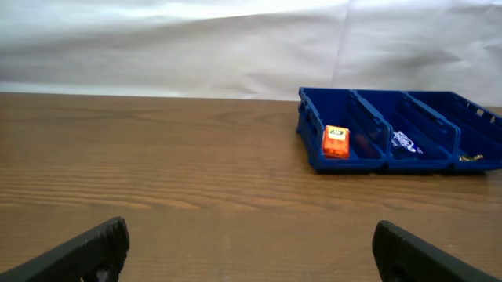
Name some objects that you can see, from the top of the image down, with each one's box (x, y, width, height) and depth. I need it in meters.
blue plastic bin: [296, 88, 94, 83], 0.487 m
blue plastic bin: [353, 90, 106, 81], 0.387 m
blue plastic bin: [408, 91, 94, 79], 0.413 m
orange box: [322, 125, 28, 34], 0.384 m
blue and white packet: [391, 131, 33, 28], 0.404 m

